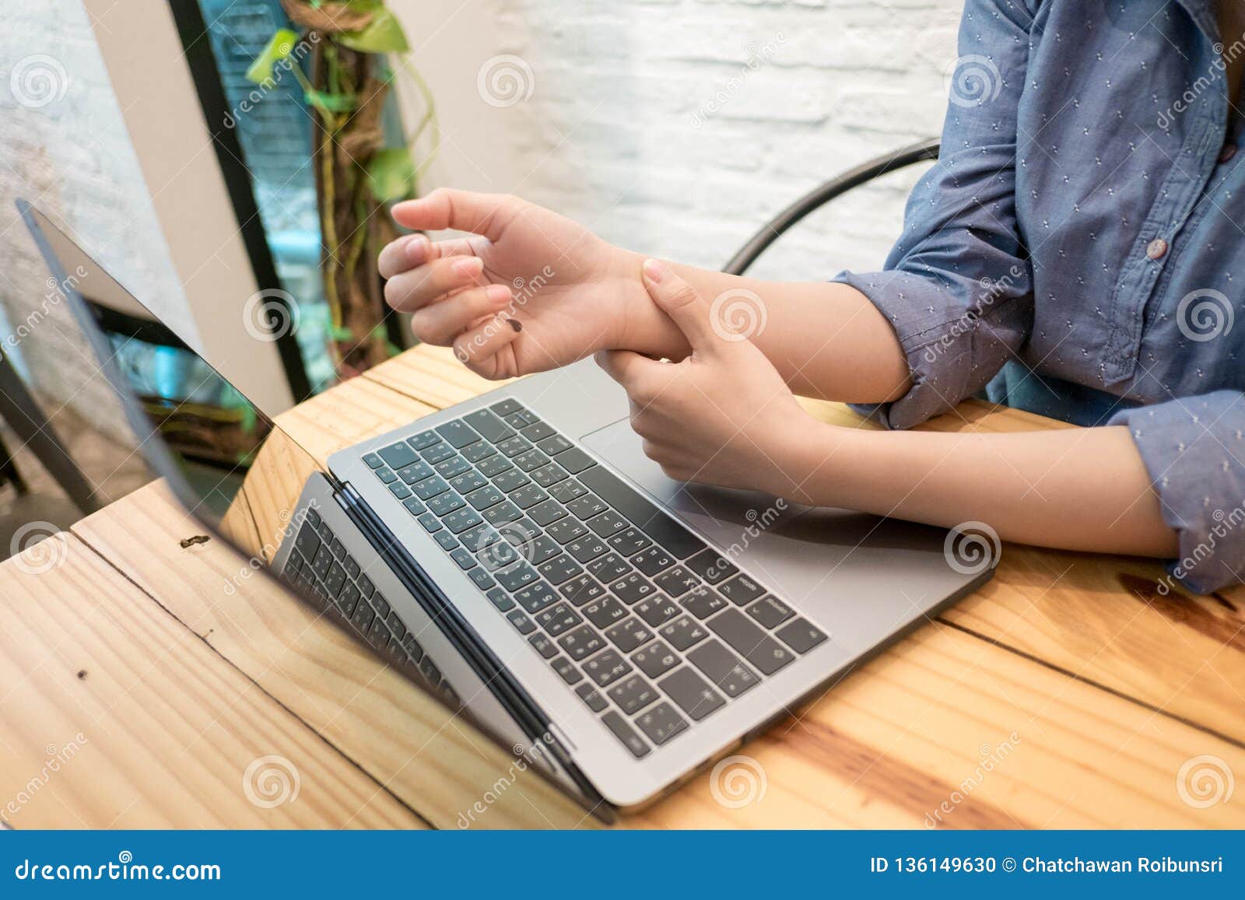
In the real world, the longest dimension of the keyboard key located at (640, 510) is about 8.9 centimetres.
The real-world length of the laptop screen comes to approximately 36.2 centimetres.
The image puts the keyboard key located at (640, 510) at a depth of 54.8 centimetres.
